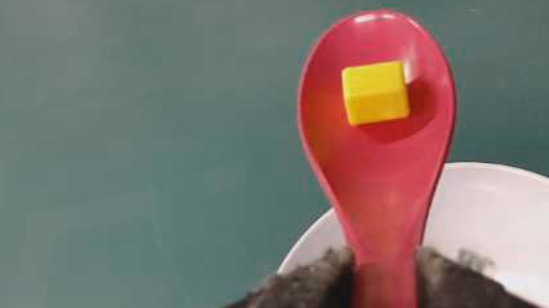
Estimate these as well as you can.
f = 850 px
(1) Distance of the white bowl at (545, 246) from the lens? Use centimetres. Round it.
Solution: Close to 35 centimetres.
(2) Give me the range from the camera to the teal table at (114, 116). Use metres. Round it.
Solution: 0.48 metres, roughly.
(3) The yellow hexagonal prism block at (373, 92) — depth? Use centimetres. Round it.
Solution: It's about 18 centimetres away.
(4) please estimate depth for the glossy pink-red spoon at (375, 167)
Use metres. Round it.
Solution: That's 0.18 metres.
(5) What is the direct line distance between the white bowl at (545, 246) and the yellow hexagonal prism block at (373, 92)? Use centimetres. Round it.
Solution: Around 18 centimetres, point to point.
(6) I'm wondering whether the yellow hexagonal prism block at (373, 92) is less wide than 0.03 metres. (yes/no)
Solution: Yes.
